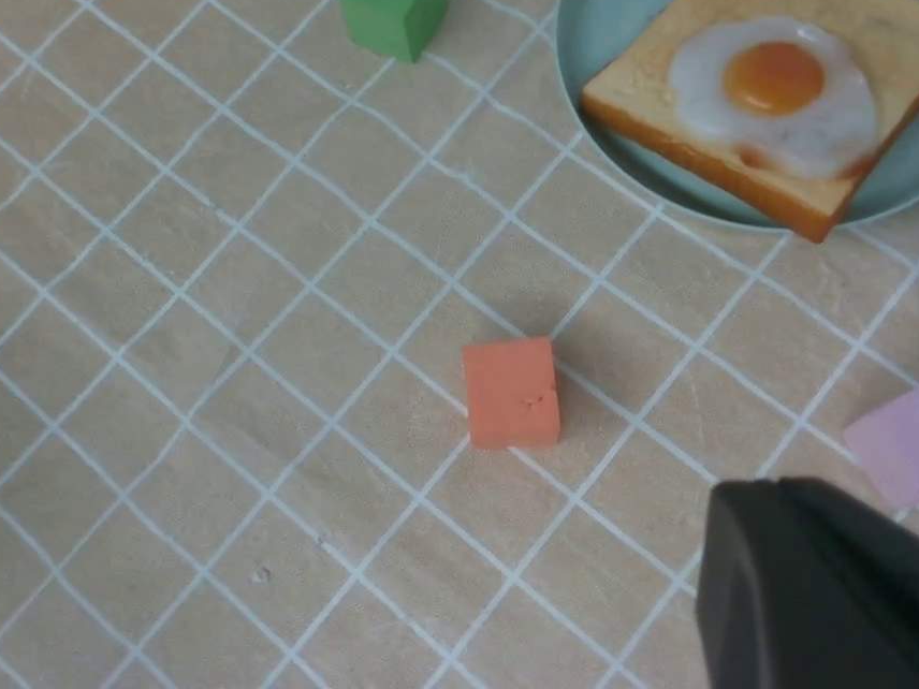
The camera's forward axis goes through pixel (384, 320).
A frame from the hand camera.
Compute the position of the egg relative to the camera in inches. Axis convention: x right, y down, z forward.
[6.1, -3.9, 15.7]
